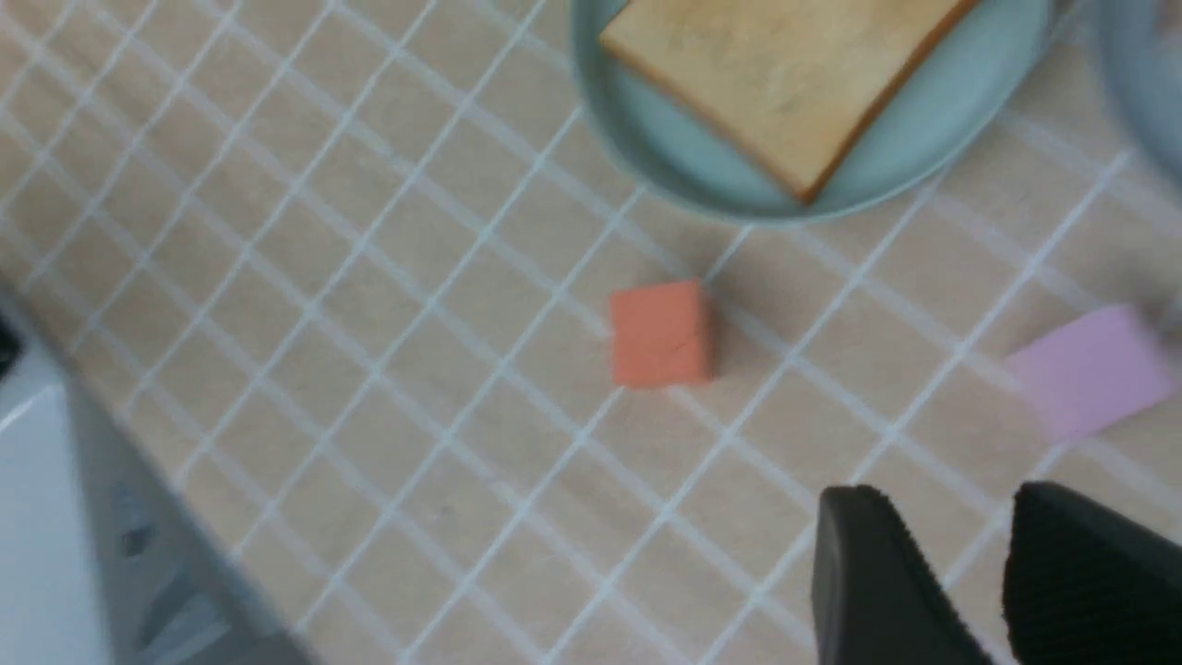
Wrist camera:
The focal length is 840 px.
What does the orange cube at (x=662, y=354) measure across?
[1] 2.4 cm
[2] 3.7 cm
=> 2
What's the depth of the brown crust at (x=806, y=192) in this frame?
[1] 18.2 cm
[2] 32.6 cm
[3] 10.2 cm
=> 2
